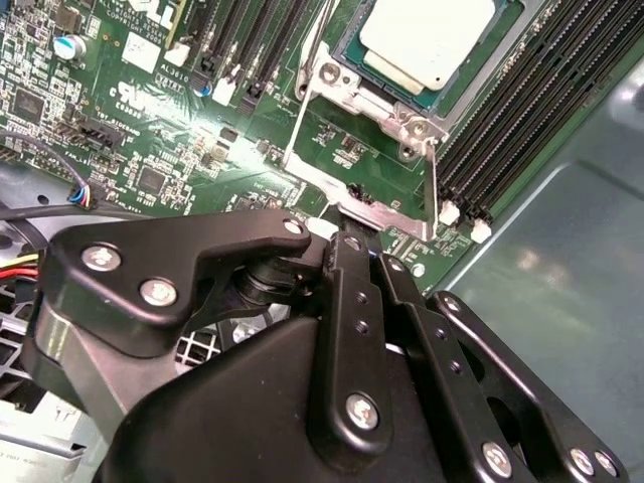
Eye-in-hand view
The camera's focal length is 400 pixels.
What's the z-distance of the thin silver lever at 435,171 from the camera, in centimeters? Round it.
19 cm.
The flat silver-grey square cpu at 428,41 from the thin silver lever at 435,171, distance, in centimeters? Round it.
6 cm.
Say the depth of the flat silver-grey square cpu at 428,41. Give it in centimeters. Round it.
16 cm.
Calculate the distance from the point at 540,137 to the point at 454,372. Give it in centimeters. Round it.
15 cm.
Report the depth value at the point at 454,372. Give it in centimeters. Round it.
8 cm.
